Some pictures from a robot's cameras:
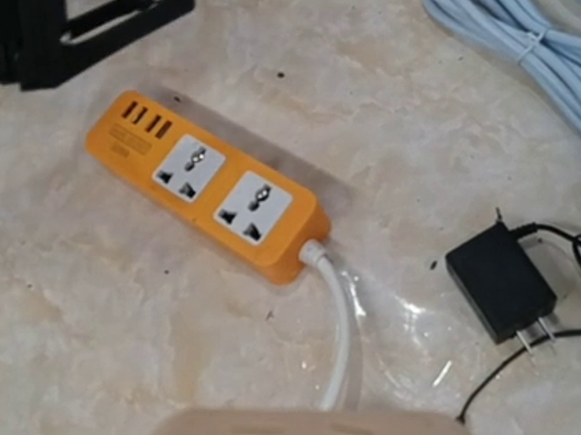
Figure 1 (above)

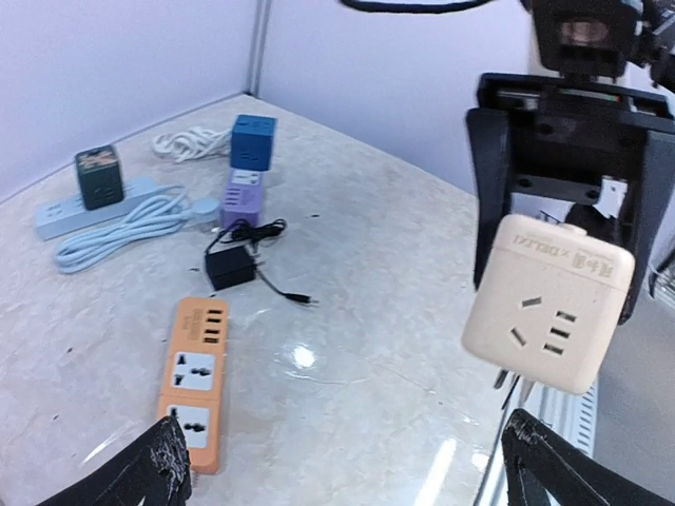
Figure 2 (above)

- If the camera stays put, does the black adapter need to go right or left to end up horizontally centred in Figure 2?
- right
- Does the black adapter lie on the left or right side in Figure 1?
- right
